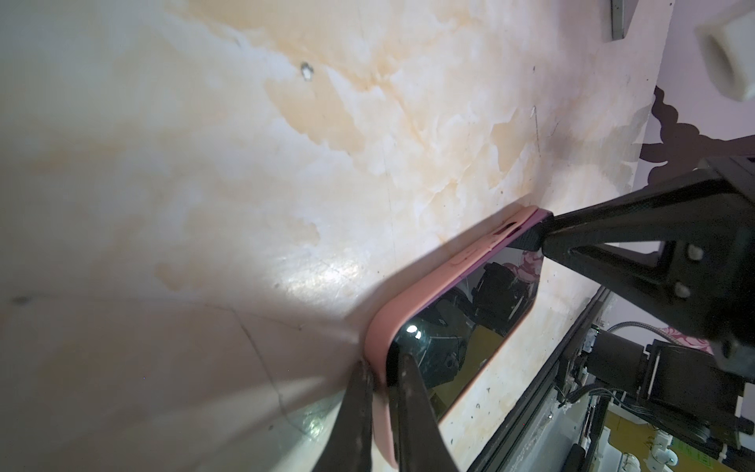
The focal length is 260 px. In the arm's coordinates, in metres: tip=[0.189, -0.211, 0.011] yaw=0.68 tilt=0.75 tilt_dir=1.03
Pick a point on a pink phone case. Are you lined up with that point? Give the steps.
Pink phone case: pixel (412, 306)
Spot straight below the gripper: (366, 365)
Offset right in the picture ~ 0.014 m
Offset up in the picture ~ 0.022 m
Picture right, in the arm's axes = (cos(yaw), sin(yaw)) = (cos(0.68), sin(0.68)) = (0.778, 0.629)
Picture up, in the arm's axes = (-sin(yaw), cos(yaw)) = (-0.629, 0.778)
Move = offset right * picture right + offset up * picture up = 0.014 * (0.778, 0.629) + 0.022 * (-0.629, 0.778) = (-0.003, 0.026) m
Goal = tip + move = (0.189, -0.211) + (-0.003, 0.026) = (0.186, -0.185) m
Distance to move = sqrt((-0.003)**2 + 0.026**2) = 0.026 m
Lined up (within 0.02 m)? 0.026 >= 0.02, so no
